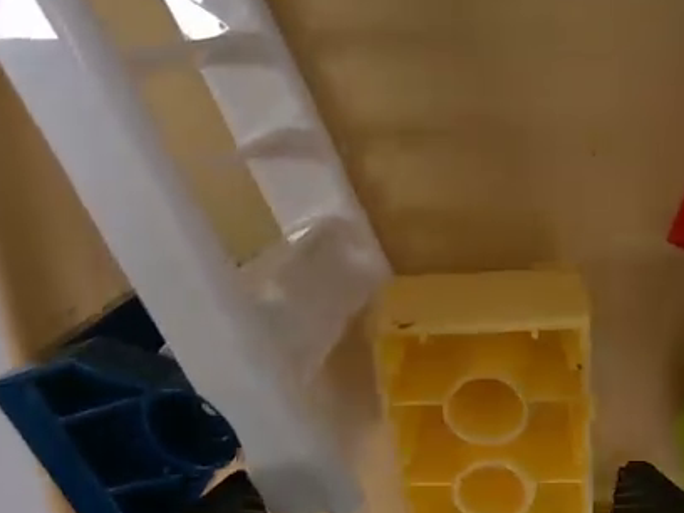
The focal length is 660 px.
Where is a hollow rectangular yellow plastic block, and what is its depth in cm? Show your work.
Position in the image: (481, 352)
Edges: (390, 423), (590, 420)
Apparent span = √((590 - 390)² + (423 - 420)²) = 200 px
True span ≈ 3.1 cm
Distance from the camera = focal length × true span / apparent span = 660 × 3.1 / 200 = 10.2 cm
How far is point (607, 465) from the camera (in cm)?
13.4
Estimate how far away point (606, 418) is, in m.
0.13
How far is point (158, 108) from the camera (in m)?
0.12
